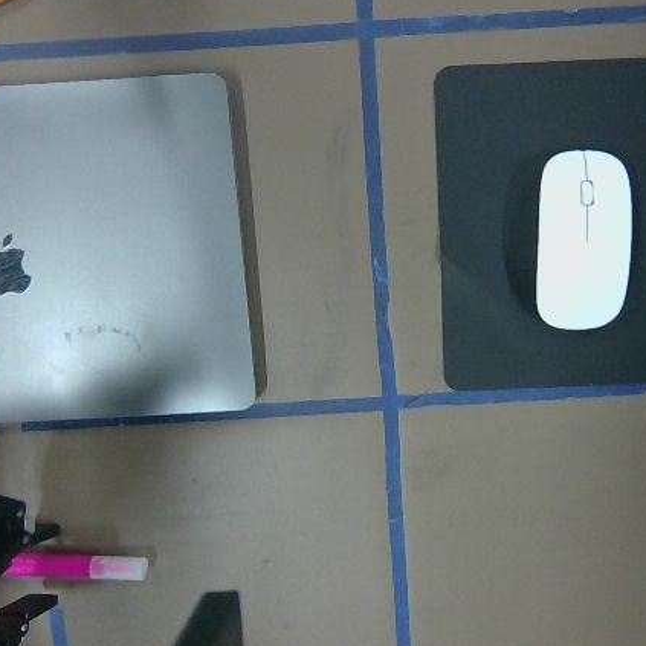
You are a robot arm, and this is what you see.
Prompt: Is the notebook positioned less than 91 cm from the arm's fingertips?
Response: Yes.

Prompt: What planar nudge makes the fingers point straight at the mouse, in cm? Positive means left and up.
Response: (-10.1, +12.5)

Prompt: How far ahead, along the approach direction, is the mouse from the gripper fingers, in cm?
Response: 29.3

